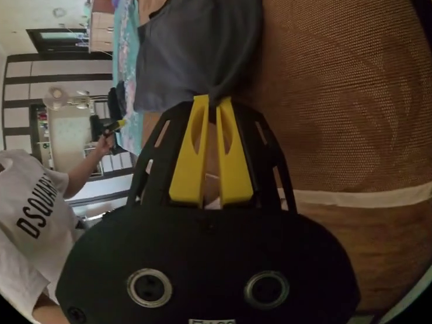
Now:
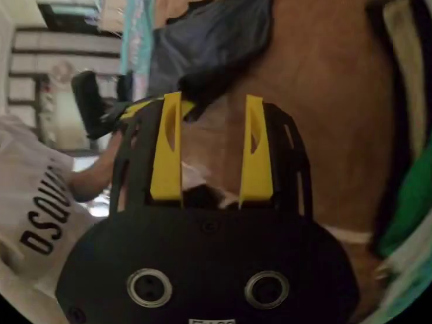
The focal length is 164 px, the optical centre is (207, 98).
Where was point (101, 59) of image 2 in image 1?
[94, 81]
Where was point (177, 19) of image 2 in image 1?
[161, 9]
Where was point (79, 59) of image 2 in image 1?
[71, 83]
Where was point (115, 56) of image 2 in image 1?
[106, 77]
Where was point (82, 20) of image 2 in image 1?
[72, 44]
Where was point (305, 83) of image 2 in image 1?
[306, 4]
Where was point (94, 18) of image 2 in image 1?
[84, 40]
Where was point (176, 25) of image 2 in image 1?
[159, 14]
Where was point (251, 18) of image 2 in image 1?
out of view
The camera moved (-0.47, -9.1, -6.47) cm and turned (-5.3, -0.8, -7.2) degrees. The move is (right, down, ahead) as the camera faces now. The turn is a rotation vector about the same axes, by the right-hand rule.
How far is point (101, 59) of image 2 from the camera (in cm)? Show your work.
In image 1: (94, 81)
Lens distortion: too large to triangulate
Depth: about 345.3 cm
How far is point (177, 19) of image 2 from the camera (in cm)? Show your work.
In image 1: (161, 9)
Lens distortion: too large to triangulate
Depth: about 53.9 cm
